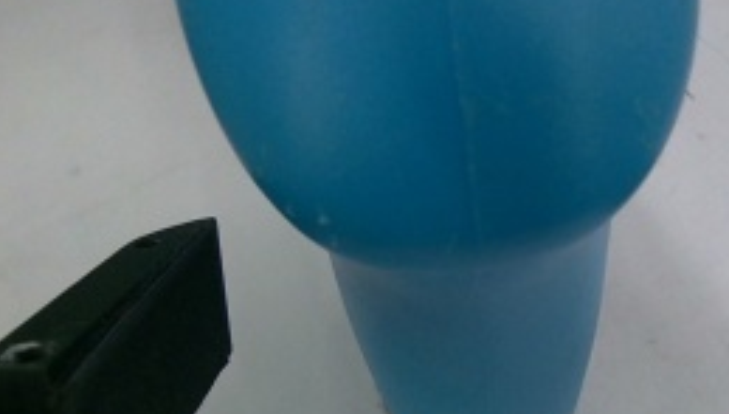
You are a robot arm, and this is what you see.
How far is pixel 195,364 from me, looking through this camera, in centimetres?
8.9
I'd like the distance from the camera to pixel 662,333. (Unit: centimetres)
18.2
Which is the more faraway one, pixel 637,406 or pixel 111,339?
pixel 637,406
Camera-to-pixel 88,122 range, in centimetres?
28.3
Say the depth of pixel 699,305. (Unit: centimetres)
18.4
